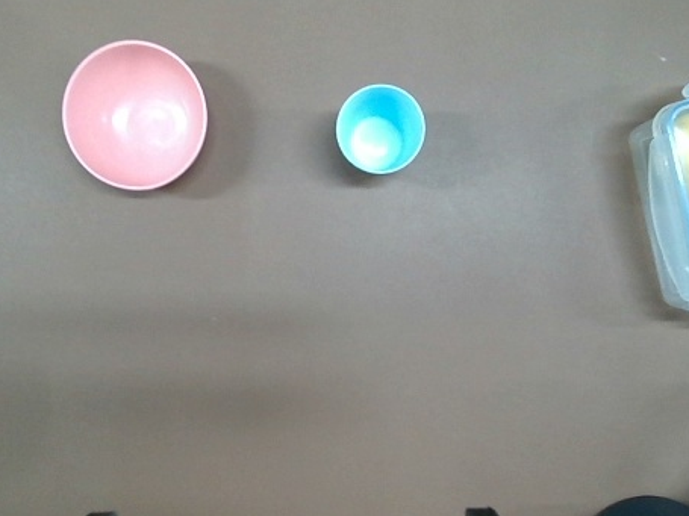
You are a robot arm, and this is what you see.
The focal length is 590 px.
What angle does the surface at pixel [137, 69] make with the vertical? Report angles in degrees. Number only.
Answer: 52
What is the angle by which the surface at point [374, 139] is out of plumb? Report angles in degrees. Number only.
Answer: 88
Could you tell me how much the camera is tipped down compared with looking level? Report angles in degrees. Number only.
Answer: 88
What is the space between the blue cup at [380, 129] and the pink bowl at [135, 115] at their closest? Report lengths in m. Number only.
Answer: 0.123
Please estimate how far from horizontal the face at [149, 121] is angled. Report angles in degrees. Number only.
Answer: 3
